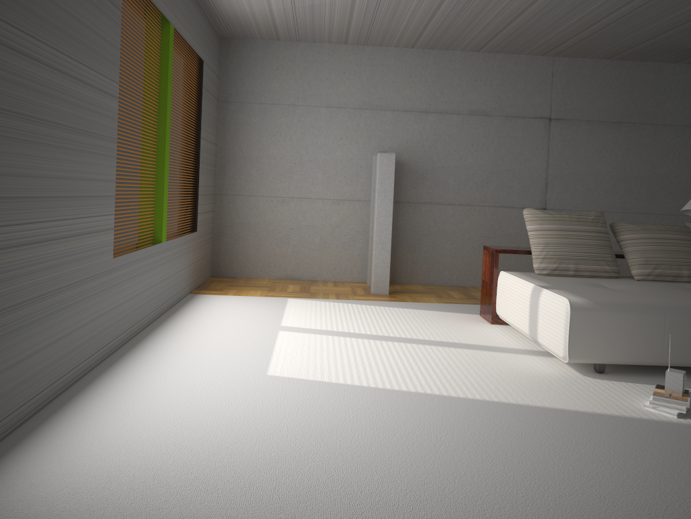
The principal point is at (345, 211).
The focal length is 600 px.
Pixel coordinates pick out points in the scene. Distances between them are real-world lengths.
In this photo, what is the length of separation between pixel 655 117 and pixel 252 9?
555 centimetres

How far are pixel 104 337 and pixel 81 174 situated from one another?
1159 millimetres

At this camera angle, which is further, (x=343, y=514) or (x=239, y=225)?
(x=239, y=225)

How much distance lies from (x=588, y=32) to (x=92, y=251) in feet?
19.1

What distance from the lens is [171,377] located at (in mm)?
3654

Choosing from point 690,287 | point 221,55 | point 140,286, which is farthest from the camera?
point 221,55

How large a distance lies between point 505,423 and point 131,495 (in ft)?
6.18

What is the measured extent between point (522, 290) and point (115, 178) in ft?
10.7

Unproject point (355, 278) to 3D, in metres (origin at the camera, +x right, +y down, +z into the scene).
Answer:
(0.13, 0.89, 8.00)

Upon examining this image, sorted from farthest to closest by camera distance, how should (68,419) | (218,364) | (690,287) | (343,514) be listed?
(690,287)
(218,364)
(68,419)
(343,514)

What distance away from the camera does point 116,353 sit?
13.5ft

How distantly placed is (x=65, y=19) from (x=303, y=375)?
247cm

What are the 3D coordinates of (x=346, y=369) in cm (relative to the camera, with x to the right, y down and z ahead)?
(1, 105, 399)

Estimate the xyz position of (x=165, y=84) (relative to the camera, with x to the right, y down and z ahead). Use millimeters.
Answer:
(-1580, -1119, 5240)

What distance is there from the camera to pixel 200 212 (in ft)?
22.9

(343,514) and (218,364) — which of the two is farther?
(218,364)

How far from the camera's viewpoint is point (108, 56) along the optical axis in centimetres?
377

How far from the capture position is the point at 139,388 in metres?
3.42

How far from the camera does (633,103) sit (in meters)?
8.10

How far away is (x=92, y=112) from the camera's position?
354cm

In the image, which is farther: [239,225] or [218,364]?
[239,225]

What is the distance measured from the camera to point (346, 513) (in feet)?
7.18

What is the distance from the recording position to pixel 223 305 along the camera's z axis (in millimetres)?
5995
